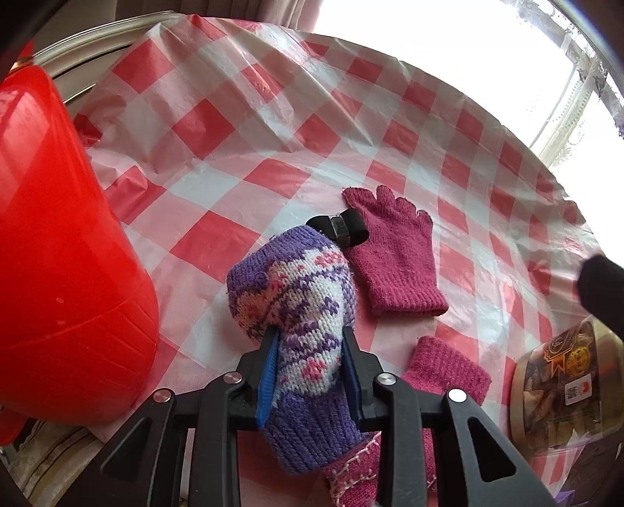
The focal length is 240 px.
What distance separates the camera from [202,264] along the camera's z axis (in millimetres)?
168

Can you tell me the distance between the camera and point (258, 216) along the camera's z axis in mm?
207

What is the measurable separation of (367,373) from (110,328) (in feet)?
0.35

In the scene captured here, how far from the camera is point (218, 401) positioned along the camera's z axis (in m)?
0.07

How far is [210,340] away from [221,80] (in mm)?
268

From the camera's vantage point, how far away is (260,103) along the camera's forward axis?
0.777 ft

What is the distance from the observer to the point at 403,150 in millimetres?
338

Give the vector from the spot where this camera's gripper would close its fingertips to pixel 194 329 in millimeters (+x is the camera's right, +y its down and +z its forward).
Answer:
(-73, 4, 10)

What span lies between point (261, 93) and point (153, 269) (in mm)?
237

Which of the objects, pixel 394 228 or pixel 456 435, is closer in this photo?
pixel 456 435

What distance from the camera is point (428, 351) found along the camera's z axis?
15.3 cm

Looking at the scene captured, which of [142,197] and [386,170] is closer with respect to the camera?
[142,197]

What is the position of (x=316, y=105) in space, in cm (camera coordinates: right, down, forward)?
(1.2, -23.4, 28.5)

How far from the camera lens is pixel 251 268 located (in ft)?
0.43

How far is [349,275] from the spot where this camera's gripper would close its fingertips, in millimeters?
40

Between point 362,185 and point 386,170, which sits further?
point 386,170

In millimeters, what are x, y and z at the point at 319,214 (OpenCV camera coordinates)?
(11, -52, 226)

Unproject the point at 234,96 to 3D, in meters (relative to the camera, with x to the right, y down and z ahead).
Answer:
(-0.084, -0.199, 0.215)

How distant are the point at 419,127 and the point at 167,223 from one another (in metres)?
0.41

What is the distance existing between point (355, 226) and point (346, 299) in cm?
8.4

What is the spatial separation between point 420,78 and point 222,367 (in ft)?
1.72

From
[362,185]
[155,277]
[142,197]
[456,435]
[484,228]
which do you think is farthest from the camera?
[484,228]

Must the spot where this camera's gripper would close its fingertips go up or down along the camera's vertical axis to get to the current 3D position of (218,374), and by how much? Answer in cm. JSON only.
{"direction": "down", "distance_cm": 2.8}

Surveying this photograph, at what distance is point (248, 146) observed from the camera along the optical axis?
252mm

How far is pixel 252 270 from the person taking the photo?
13.1cm

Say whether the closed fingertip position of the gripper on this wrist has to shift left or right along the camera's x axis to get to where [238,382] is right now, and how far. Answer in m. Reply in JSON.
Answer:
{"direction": "left", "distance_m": 0.025}

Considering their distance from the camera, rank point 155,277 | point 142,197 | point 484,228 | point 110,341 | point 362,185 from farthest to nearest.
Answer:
point 484,228
point 362,185
point 142,197
point 155,277
point 110,341
